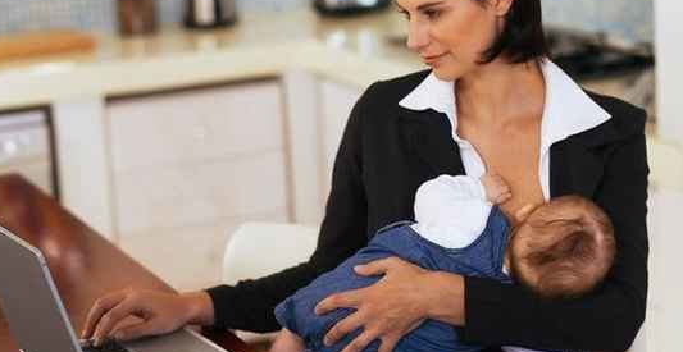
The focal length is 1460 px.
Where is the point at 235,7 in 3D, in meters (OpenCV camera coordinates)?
(-0.32, -0.52, 4.46)

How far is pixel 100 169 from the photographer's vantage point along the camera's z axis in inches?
156

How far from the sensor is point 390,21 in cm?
433

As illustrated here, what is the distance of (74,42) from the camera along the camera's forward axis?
161 inches

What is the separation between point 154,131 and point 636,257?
219 cm

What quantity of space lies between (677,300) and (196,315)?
93 centimetres

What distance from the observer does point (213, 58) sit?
13.0 ft

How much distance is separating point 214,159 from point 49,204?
4.43 feet

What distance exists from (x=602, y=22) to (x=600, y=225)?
6.58 ft

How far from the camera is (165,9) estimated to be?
4.52 metres

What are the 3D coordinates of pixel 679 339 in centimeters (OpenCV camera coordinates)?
(61, 29, 261)

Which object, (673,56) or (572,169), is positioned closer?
(572,169)

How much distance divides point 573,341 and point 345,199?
48 centimetres

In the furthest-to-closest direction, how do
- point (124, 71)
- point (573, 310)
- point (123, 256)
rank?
point (124, 71) → point (123, 256) → point (573, 310)

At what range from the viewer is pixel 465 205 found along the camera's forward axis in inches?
79.5

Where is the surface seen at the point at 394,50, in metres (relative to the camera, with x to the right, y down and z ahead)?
(0.14, -0.32, 3.77)

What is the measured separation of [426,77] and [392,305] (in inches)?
19.2

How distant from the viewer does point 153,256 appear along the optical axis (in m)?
4.11

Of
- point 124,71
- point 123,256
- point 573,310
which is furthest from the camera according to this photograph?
point 124,71

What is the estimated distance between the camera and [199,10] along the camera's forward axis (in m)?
4.34

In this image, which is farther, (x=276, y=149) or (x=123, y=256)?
(x=276, y=149)

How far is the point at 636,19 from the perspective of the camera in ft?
12.2

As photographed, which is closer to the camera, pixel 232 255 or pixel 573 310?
pixel 573 310
